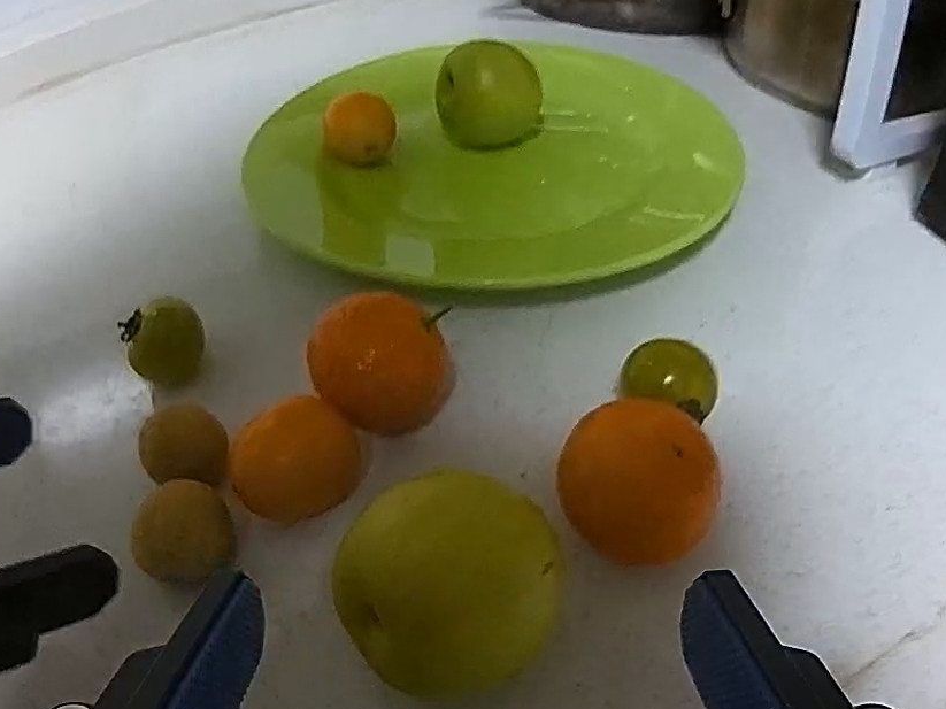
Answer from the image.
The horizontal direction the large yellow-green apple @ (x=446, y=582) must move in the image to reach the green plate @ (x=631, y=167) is right.
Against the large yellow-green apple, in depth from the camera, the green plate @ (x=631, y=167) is farther.
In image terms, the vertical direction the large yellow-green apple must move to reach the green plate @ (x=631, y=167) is up.
